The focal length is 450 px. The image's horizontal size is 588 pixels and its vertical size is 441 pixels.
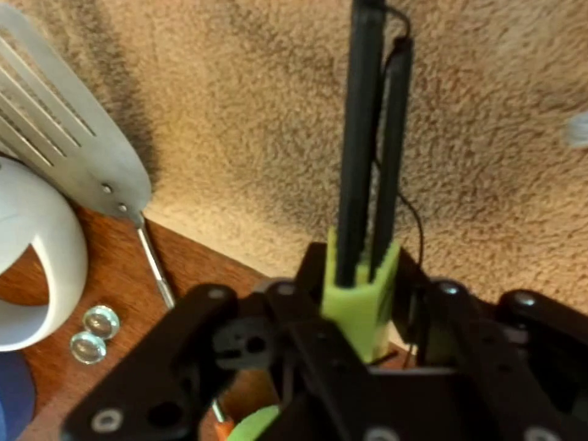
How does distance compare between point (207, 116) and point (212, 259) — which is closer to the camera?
point (207, 116)

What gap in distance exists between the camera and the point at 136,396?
84 millimetres

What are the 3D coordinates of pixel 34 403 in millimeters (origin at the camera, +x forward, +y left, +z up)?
(257, 154, -108)

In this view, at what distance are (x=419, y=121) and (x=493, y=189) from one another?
0.123ft

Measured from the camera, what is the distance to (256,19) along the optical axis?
161 mm

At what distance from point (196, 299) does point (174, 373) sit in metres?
0.027

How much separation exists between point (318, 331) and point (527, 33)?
12.0 cm

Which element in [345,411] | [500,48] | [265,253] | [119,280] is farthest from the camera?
[119,280]

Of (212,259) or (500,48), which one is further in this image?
(212,259)

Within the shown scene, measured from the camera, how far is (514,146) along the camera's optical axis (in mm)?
164

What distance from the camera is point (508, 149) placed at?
16.5 cm

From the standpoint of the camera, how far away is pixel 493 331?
4.05 inches

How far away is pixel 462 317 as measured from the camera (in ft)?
0.372

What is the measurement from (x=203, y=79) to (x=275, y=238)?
0.071 metres

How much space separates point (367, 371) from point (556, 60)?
124mm

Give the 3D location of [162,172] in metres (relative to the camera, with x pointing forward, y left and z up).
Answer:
(0.191, 0.057, 0.021)

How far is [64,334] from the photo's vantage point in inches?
9.37

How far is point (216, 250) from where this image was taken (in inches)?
8.03

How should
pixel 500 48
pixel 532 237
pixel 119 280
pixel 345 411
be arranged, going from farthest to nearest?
pixel 119 280 > pixel 532 237 > pixel 500 48 > pixel 345 411

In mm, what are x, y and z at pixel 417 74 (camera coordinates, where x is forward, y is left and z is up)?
(160, -43, 51)

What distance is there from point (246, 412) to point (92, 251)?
0.379 feet

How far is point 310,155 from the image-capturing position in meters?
0.177
